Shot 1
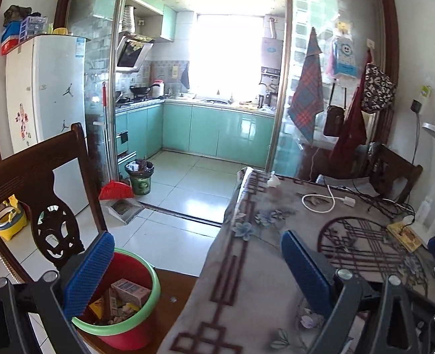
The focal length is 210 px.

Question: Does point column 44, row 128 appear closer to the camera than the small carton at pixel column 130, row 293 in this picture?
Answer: no

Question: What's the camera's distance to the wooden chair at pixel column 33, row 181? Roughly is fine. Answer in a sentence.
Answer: The range from the camera to the wooden chair at pixel column 33, row 181 is 36cm.

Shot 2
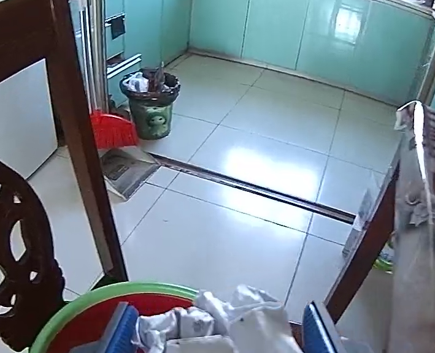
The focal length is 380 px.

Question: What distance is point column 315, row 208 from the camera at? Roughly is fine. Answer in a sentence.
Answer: Point column 315, row 208 lies at roughly 153cm from the camera.

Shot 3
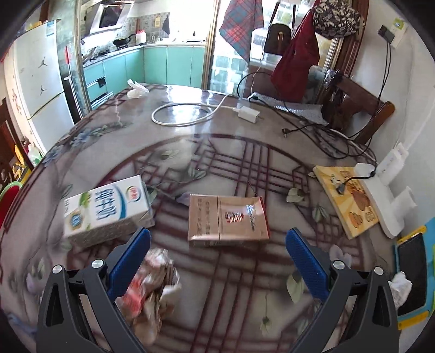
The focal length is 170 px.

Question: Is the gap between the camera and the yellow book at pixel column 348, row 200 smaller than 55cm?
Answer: yes

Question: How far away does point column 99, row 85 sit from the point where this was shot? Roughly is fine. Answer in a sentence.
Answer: Measured from the camera, point column 99, row 85 is 136cm away.

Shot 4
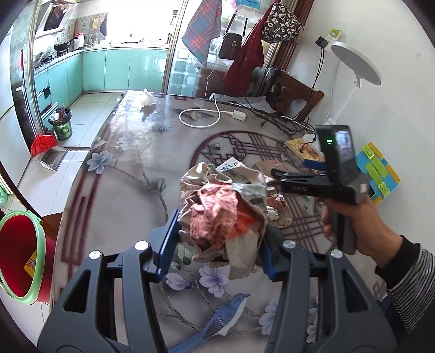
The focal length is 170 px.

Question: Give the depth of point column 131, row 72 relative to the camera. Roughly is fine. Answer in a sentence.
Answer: Point column 131, row 72 sits 192cm from the camera.

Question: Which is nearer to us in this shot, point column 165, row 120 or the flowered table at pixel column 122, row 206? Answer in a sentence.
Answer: Comparing point column 165, row 120 and the flowered table at pixel column 122, row 206, the smaller distance from the camera belongs to the flowered table at pixel column 122, row 206.

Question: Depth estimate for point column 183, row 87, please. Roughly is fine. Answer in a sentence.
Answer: In this image, the depth of point column 183, row 87 is roughly 106cm.

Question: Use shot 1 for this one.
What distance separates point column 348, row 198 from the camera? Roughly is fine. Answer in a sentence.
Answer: The distance from the camera to point column 348, row 198 is 66cm.

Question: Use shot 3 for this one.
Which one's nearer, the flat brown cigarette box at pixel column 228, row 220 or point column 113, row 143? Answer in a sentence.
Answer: Weighing the flat brown cigarette box at pixel column 228, row 220 against point column 113, row 143 for camera distance, the nearer is the flat brown cigarette box at pixel column 228, row 220.

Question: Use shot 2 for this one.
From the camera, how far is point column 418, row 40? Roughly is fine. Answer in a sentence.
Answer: Point column 418, row 40 sits 216cm from the camera.

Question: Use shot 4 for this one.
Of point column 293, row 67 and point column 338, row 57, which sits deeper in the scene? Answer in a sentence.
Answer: Between point column 293, row 67 and point column 338, row 57, the object deeper in the scene is point column 293, row 67.

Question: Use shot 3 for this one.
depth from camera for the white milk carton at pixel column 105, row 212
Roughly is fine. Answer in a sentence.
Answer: In camera coordinates, the white milk carton at pixel column 105, row 212 has a depth of 14cm.

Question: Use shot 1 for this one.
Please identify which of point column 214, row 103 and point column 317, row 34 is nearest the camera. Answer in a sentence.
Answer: Of point column 317, row 34 and point column 214, row 103, the one nearer the lens is point column 317, row 34.

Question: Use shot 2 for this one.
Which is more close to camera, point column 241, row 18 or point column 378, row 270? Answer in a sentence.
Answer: Of point column 241, row 18 and point column 378, row 270, the camera is closer to point column 378, row 270.

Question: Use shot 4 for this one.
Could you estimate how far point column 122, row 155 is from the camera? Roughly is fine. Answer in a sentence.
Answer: Relative to the camera, point column 122, row 155 sits at a depth of 32cm.

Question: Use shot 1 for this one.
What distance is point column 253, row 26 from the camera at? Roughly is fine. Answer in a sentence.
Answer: The estimated depth of point column 253, row 26 from the camera is 252cm.

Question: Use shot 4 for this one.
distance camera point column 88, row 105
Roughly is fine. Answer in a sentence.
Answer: The distance from the camera to point column 88, row 105 comes out to 166cm.

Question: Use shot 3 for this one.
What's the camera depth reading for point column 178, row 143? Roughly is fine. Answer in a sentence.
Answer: The distance between the lens and point column 178, row 143 is 28cm.

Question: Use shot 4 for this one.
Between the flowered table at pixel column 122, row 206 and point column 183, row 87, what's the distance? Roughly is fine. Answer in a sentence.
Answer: The vector from the flowered table at pixel column 122, row 206 to point column 183, row 87 has a length of 105cm.

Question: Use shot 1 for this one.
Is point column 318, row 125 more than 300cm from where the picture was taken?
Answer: no

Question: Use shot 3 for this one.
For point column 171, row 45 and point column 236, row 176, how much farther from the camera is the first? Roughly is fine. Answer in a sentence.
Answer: Relative to point column 236, row 176, point column 171, row 45 is further back by 147cm.

